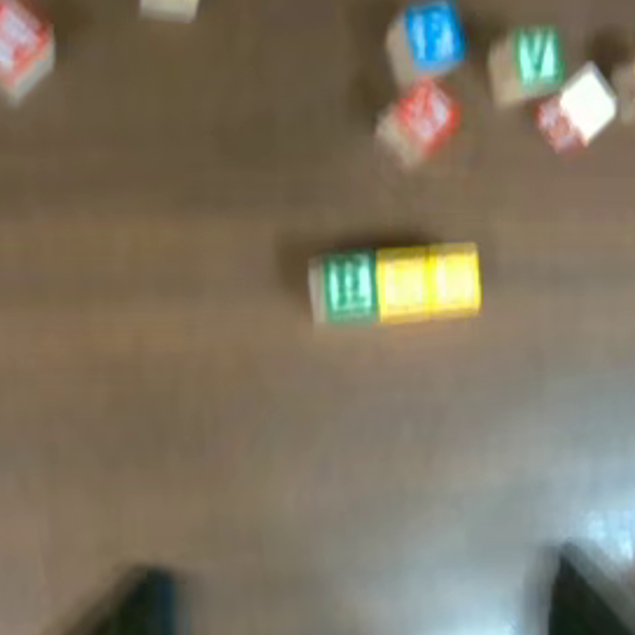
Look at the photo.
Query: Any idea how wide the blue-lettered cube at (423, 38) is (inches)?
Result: 1.6in.
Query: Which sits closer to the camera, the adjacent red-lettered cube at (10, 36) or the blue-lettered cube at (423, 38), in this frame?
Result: The adjacent red-lettered cube.
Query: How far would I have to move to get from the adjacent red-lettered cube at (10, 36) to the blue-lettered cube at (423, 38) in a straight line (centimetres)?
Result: 21.5cm.
